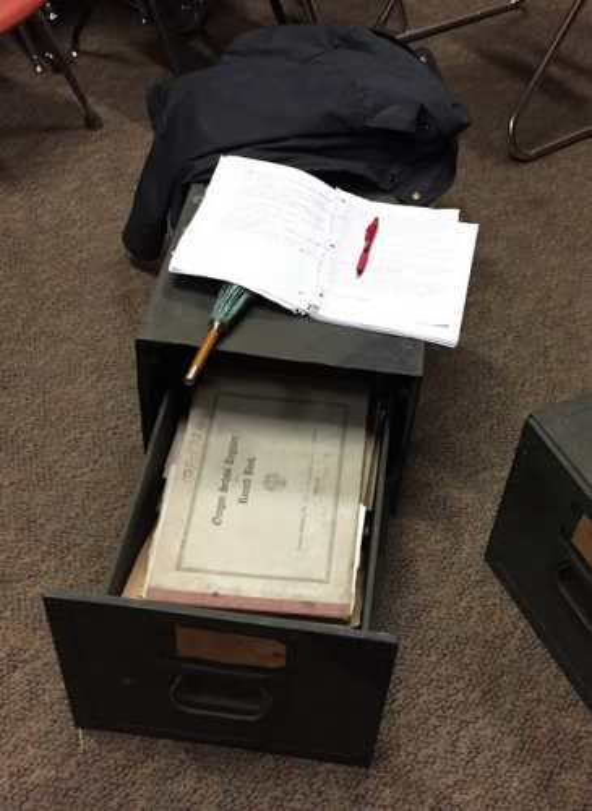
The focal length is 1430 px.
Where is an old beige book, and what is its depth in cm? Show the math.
Position in the image: (266, 498)
Edge pixels: (231, 605), (302, 378)
Size in pixels = √((302 − 231)² + (605 − 378)²) = 238 px
Real size ≈ 33.1 cm
Depth = focal length × real size ÷ size in pixels = 1430 × 33.1 ÷ 238 = 198.9 cm
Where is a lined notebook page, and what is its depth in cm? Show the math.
Position in the image: (260, 231)
Edge pixels: (180, 240), (330, 221)
Size in pixels = √((330 − 180)² + (240 − 221)²) = 151 px
Real size ≈ 21.7 cm
Depth = focal length × real size ÷ size in pixels = 1430 × 21.7 ÷ 151 = 205.5 cm
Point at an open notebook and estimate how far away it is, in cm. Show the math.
Position in the image: (326, 250)
Edge pixels: (197, 214), (466, 289)
Size in pixels = √((466 − 197)² + (289 − 214)²) = 279 px
Real size ≈ 40.4 cm
Depth = focal length × real size ÷ size in pixels = 1430 × 40.4 ÷ 279 = 207.1 cm
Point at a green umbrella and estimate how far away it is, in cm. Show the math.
Position in the image: (219, 323)
Edge pixels: (185, 385), (239, 284)
Size in pixels = √((239 − 185)² + (385 − 284)²) = 115 px
Real size ≈ 15.7 cm
Depth = focal length × real size ÷ size in pixels = 1430 × 15.7 ÷ 115 = 195.2 cm
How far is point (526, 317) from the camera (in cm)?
254.2
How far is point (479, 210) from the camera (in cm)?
277.5
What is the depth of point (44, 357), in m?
2.41
